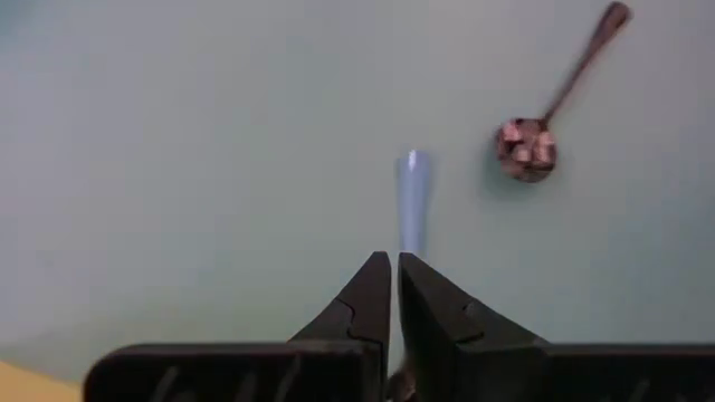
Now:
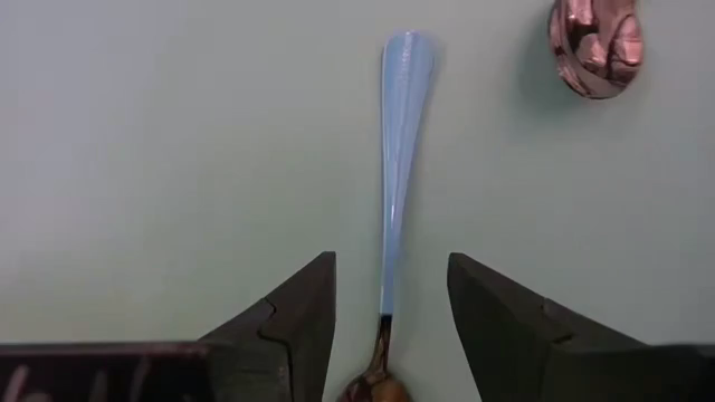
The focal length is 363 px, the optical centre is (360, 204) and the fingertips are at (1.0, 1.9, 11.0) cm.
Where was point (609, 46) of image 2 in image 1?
[531, 152]
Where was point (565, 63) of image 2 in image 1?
[507, 163]
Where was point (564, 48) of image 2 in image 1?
[504, 155]
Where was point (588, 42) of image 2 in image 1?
[516, 150]
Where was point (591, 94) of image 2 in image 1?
[523, 180]
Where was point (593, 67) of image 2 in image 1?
[523, 164]
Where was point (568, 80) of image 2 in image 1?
[510, 173]
